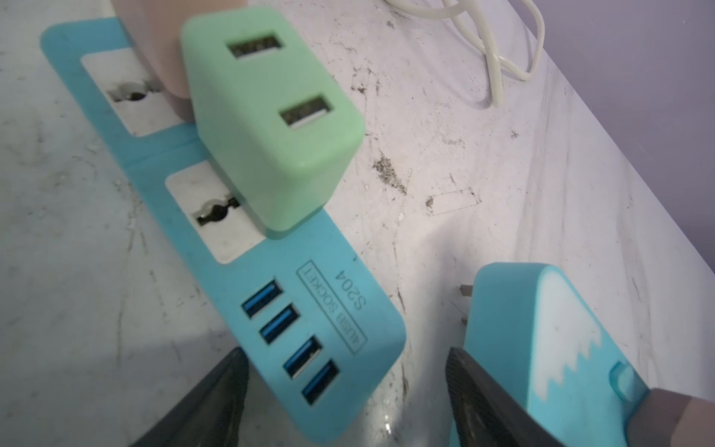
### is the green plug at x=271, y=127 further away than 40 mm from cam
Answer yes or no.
yes

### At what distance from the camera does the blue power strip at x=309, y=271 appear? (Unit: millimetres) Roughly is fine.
approximately 90 mm

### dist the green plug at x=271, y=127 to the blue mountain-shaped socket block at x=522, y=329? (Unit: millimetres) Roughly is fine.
approximately 114 mm

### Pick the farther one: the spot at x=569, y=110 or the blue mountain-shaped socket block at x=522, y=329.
the spot at x=569, y=110

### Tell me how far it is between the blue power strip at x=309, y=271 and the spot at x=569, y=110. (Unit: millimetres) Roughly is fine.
approximately 376 mm

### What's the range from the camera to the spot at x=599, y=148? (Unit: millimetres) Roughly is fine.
approximately 300 mm

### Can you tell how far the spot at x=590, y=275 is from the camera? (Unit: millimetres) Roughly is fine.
approximately 207 mm

